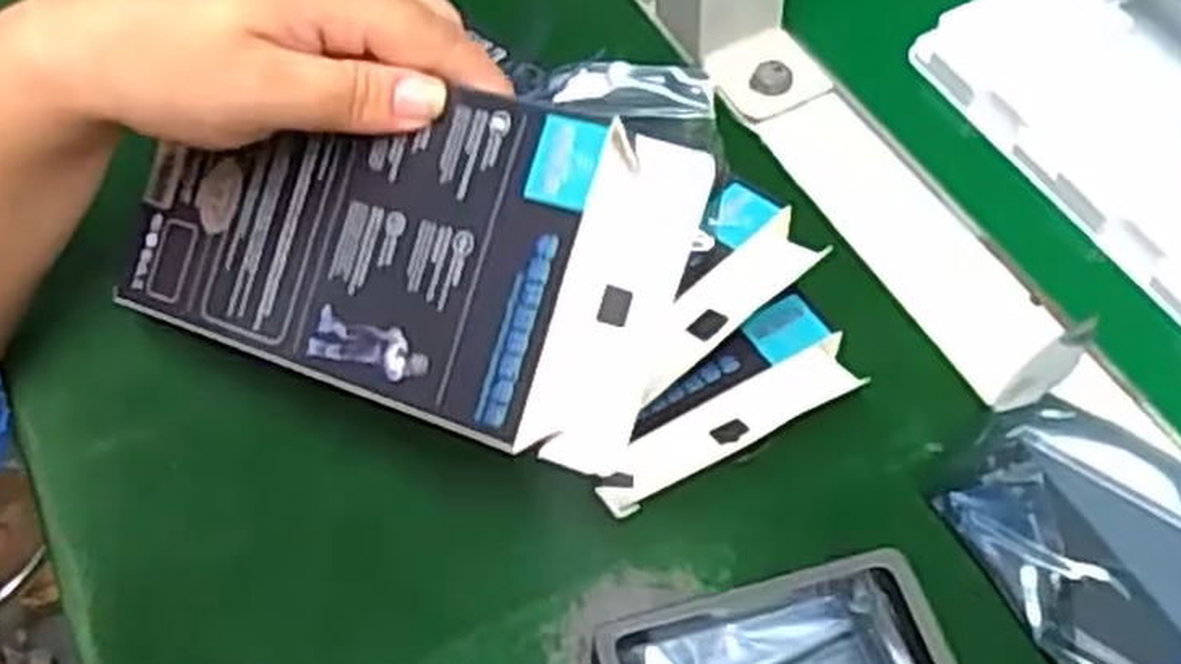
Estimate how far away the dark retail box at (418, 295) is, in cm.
35.8
